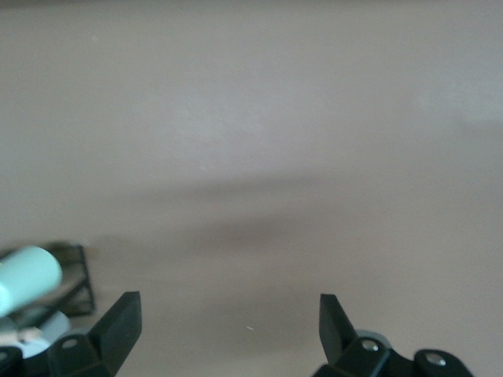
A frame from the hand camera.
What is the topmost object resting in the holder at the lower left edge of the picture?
A mint-green cylindrical object

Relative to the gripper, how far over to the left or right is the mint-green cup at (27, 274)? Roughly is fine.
Left 30 cm

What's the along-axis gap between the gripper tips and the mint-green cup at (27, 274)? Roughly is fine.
25 cm

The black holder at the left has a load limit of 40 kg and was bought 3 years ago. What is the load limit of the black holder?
40 kg

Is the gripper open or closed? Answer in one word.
Open

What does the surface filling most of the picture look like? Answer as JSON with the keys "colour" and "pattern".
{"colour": "greyish beige", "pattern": "plain"}

